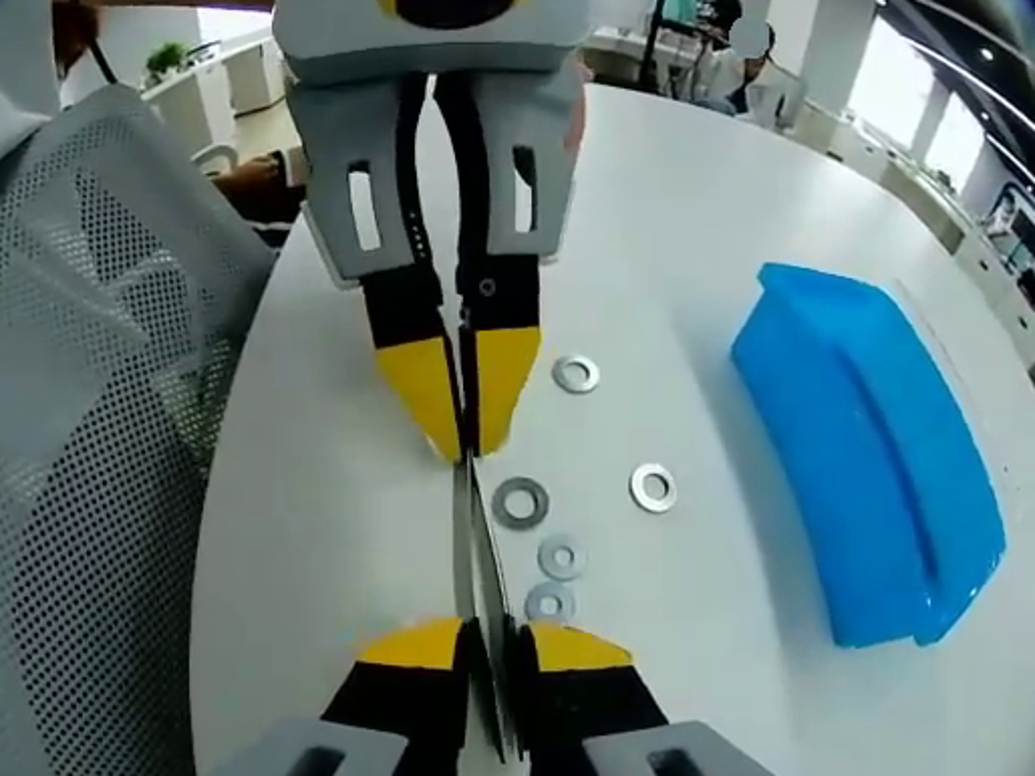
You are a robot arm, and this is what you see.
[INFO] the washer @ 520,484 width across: 1.9 centimeters.
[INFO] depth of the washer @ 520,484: 14.7 centimeters.
